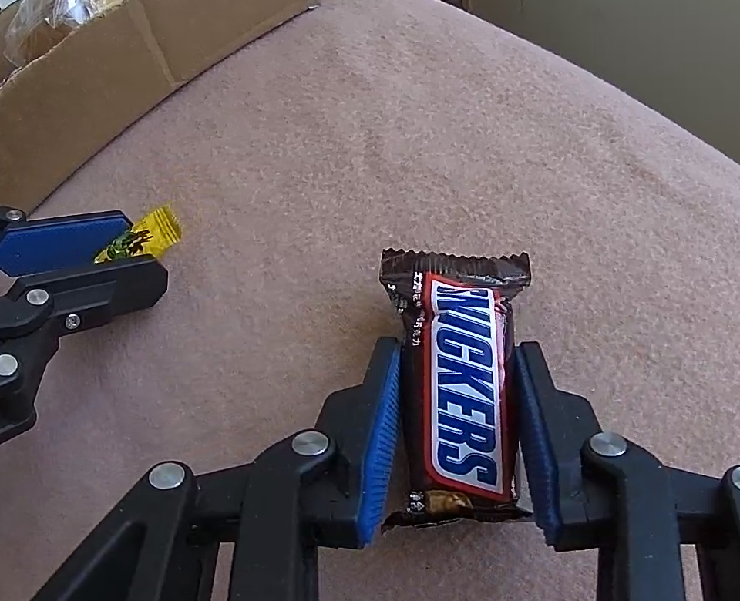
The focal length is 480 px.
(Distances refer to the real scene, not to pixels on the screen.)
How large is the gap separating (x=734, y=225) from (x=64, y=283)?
0.736 feet

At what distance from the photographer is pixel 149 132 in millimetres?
203

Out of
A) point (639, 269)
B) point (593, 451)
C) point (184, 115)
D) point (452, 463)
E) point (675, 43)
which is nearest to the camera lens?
point (593, 451)

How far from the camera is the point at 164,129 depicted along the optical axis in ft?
0.661

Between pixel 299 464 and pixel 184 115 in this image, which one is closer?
pixel 299 464

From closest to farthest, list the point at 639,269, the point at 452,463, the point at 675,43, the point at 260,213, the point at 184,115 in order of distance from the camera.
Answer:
the point at 452,463 < the point at 639,269 < the point at 260,213 < the point at 184,115 < the point at 675,43

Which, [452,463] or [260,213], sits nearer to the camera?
[452,463]

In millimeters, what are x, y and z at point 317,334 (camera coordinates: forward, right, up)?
(145, -16, -10)

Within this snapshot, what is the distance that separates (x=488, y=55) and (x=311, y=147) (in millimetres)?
92

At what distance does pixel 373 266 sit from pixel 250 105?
104 millimetres

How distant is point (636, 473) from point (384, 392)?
5.4 cm

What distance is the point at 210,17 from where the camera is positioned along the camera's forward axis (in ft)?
0.634

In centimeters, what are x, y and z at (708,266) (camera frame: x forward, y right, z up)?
(13.0, 11.2, 0.8)

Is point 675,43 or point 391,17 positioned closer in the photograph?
point 391,17

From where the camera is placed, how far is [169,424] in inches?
5.49

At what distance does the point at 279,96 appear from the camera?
7.76 inches

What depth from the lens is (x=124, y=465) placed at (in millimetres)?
134

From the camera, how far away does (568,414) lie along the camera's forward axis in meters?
0.088

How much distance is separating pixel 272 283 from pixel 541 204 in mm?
95

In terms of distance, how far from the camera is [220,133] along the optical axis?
19.3 cm

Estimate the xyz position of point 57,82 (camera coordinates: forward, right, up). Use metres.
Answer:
(0.158, -0.141, 0.085)

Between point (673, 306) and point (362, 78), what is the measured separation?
15.6 centimetres

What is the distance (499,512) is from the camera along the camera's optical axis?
0.318 ft
